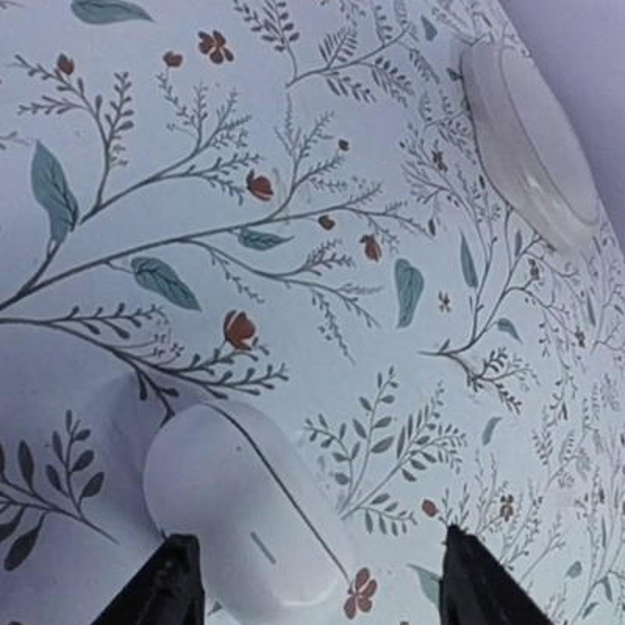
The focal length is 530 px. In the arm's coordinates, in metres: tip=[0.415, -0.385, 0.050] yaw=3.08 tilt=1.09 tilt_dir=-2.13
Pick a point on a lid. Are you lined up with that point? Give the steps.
Lid: pixel (535, 163)
Where the gripper would land, going straight down: (252, 554)
Error right in the image ~ 0.207 m
Error up in the image ~ 0.222 m
Image right, in the arm's axes = (cos(yaw), sin(yaw)) = (cos(3.08), sin(3.08)) = (-0.998, 0.062)
Image up, in the arm's axes = (-sin(yaw), cos(yaw)) = (-0.062, -0.998)
Move = error right * image right + error up * image up = 0.207 * (-0.998, 0.062) + 0.222 * (-0.062, -0.998) = (-0.220, -0.209) m
Goal = tip + move = (0.415, -0.385) + (-0.220, -0.209) = (0.195, -0.594) m
Distance to move = sqrt((-0.220)**2 + (-0.209)**2) = 0.303 m
Lined up (within 0.02 m)? 0.303 >= 0.02, so no
